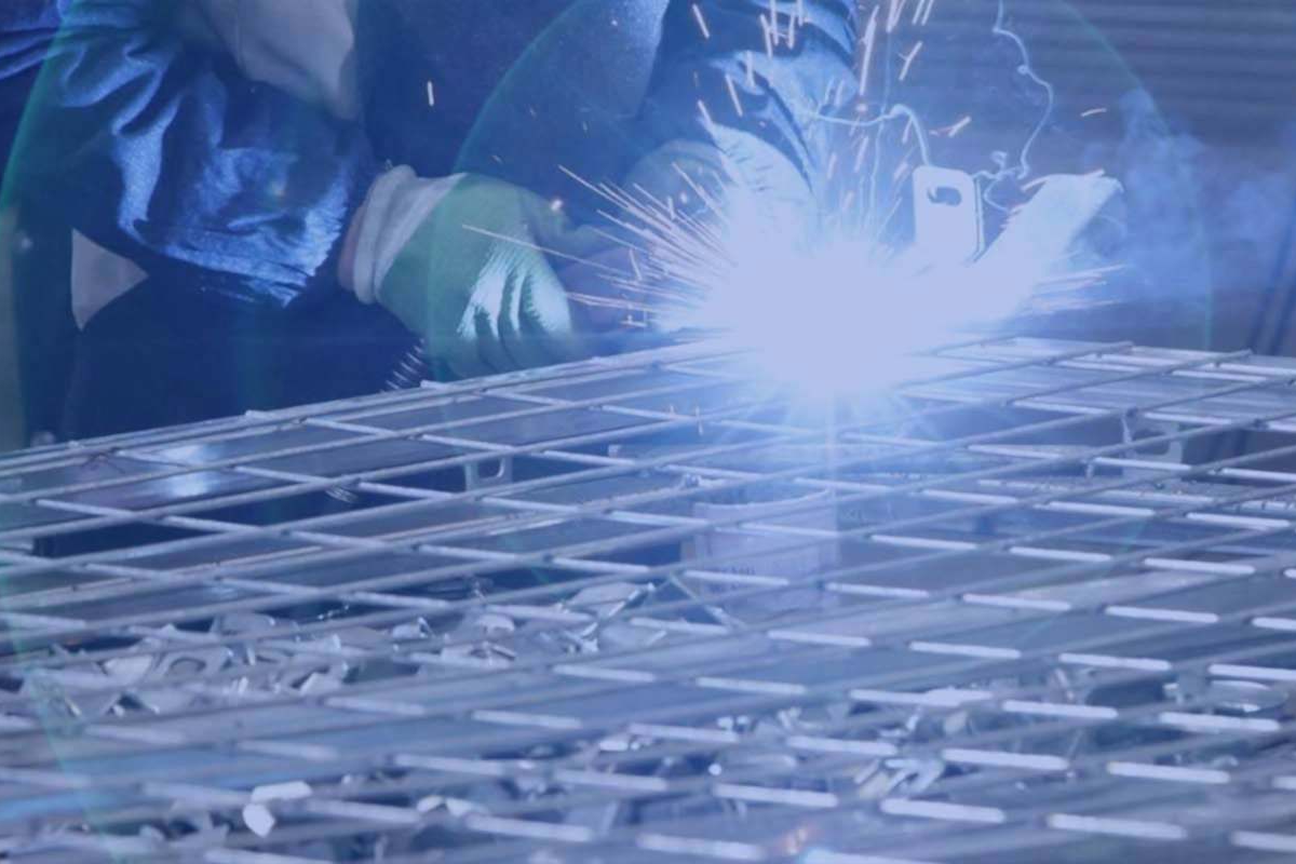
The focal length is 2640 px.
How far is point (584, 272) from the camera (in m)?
1.87
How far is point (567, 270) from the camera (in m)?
1.87
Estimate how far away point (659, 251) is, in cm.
187.2
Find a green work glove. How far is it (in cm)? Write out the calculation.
Pixel: (468, 270)
Edge pixels: (364, 207), (585, 351)
Apparent size = √((585 − 364)² + (351 − 207)²) = 264 px
Actual size ≈ 18.4 cm
Distance from the camera = focal length × actual size ÷ apparent size = 2640 × 18.4 ÷ 264 = 184.0 cm
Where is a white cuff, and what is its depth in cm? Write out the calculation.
Pixel: (387, 227)
Edge pixels: (346, 286), (422, 178)
Apparent size = √((422 − 346)² + (286 − 178)²) = 132 px
Actual size ≈ 9.1 cm
Distance from the camera = focal length × actual size ÷ apparent size = 2640 × 9.1 ÷ 132 = 182.0 cm
